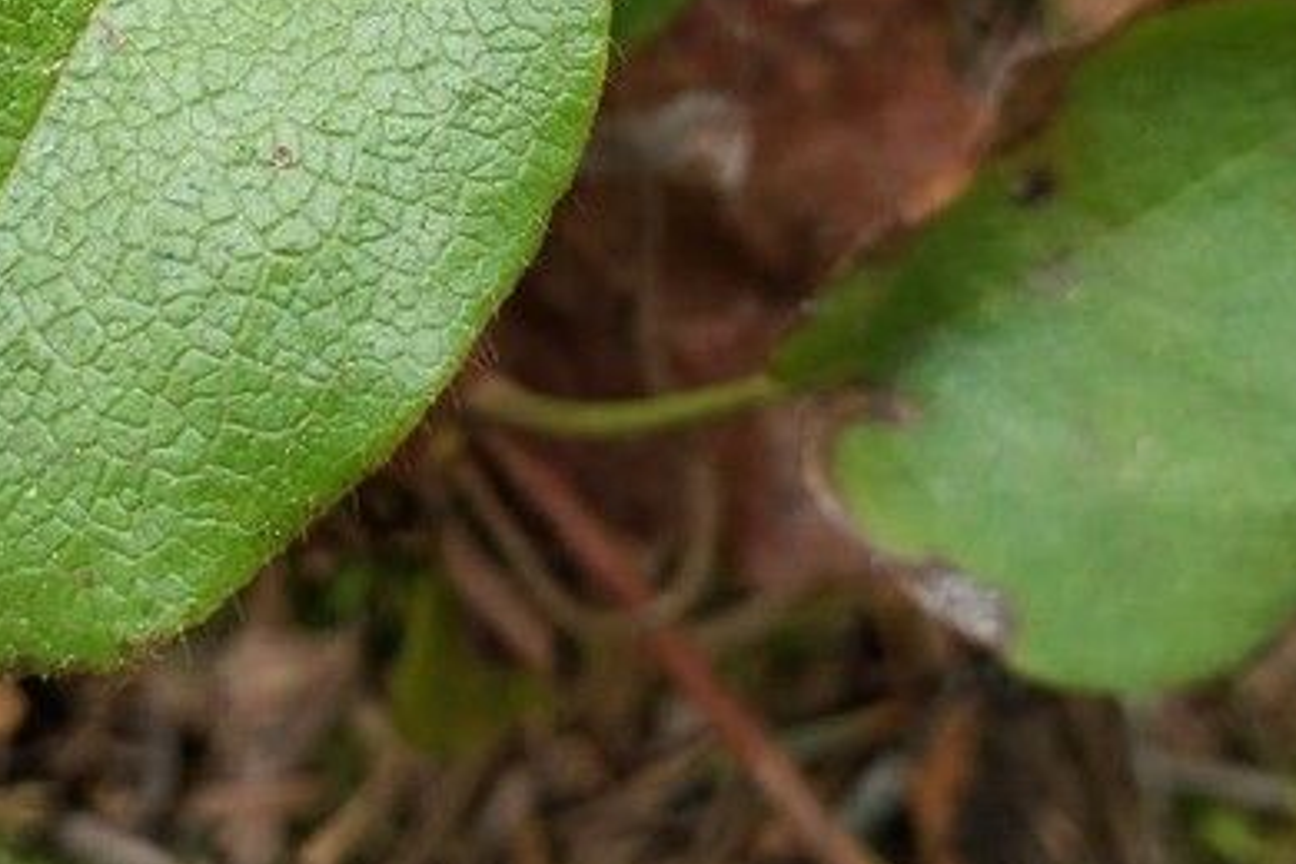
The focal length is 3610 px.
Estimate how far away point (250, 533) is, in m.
0.138
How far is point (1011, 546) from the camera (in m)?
0.166
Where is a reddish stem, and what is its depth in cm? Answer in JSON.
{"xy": [752, 756], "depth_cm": 18.5}
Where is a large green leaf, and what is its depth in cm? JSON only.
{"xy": [74, 121], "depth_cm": 14.0}
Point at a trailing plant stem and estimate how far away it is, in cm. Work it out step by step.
Location: (619, 410)
Edge pixels: (470, 410), (785, 397)
Span in pixels = √((785 - 470)² + (410 - 397)²) = 315 px
Real span ≈ 1.6 cm
Depth = focal length · real span / span in pixels = 3610 · 1.6 / 315 = 18.3 cm
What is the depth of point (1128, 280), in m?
0.166
